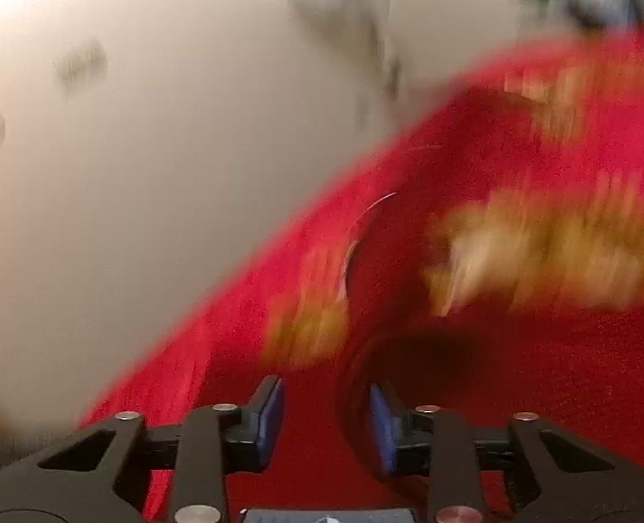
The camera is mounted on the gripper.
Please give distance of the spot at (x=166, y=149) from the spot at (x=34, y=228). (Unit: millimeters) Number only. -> 521
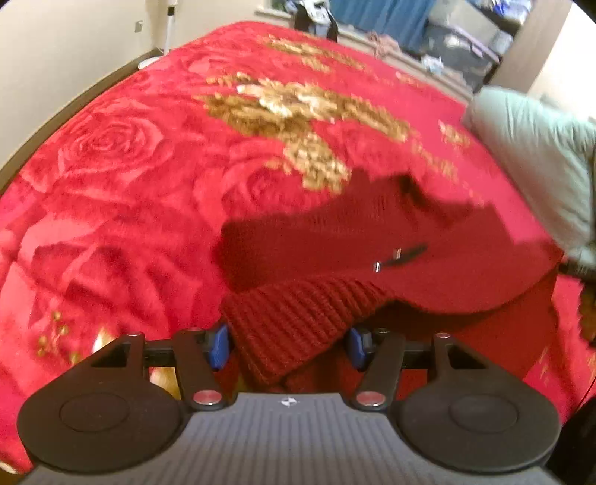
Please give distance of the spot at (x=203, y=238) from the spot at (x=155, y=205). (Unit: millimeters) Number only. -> 64
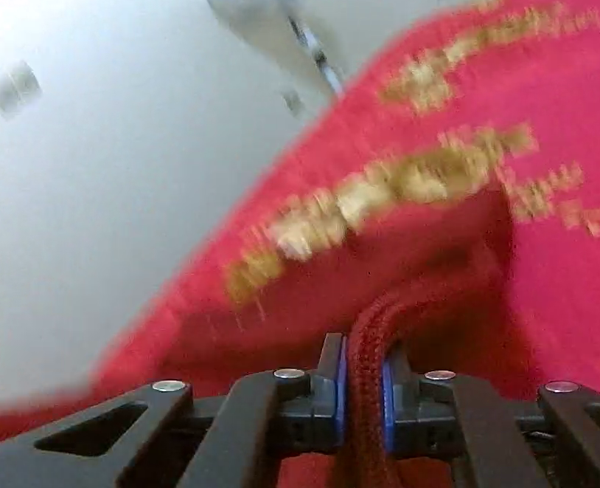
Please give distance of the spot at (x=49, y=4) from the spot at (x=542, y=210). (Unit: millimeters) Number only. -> 1815
